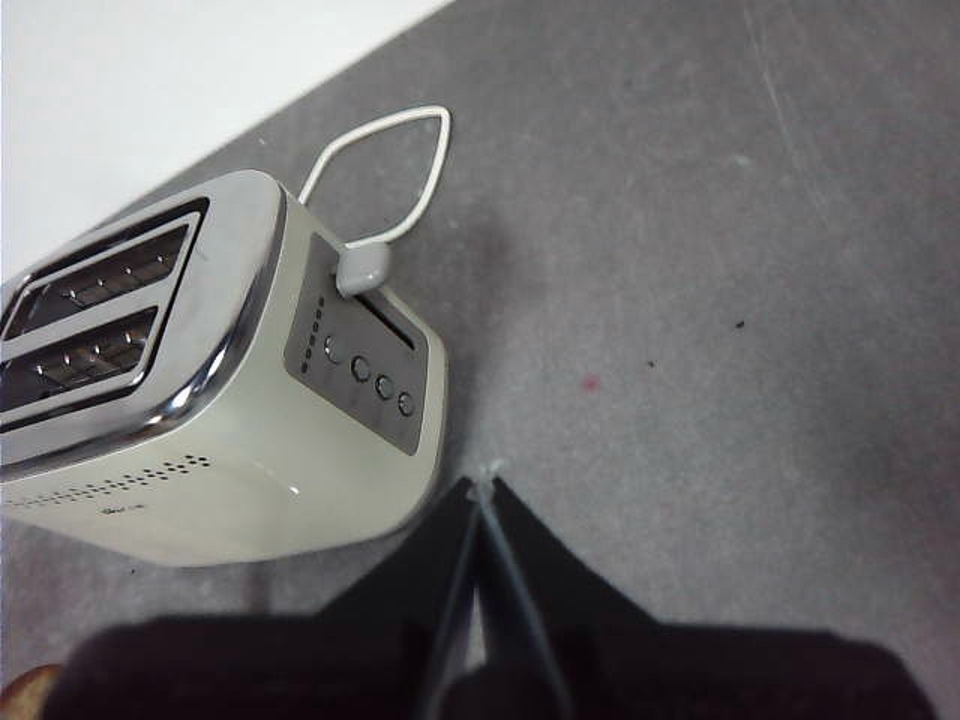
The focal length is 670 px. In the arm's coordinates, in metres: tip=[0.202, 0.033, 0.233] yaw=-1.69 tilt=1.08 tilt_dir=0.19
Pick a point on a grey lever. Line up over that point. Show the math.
Grey lever: at (363, 269)
Where the gripper would land: (733, 686)
Error right in the picture ≈ -0.113 m
Error up in the picture ≈ 0.171 m
Picture right, in the arm's axes = (cos(yaw), sin(yaw)) = (cos(-1.69), sin(-1.69)) = (-0.119, -0.993)
Picture up, in the arm's axes = (-sin(yaw), cos(yaw)) = (0.993, -0.119)
Move = error right × picture right + error up × picture up = -0.113 × (-0.119, -0.993) + 0.171 × (0.993, -0.119) = (0.183, 0.092) m
Goal = tip + move = (0.202, 0.033) + (0.183, 0.092) = (0.385, 0.125) m
Distance to move = √(0.183² + 0.092²) = 0.205 m
Lined up before the move (within 0.02 m)? 0.205 ≥ 0.02, so no
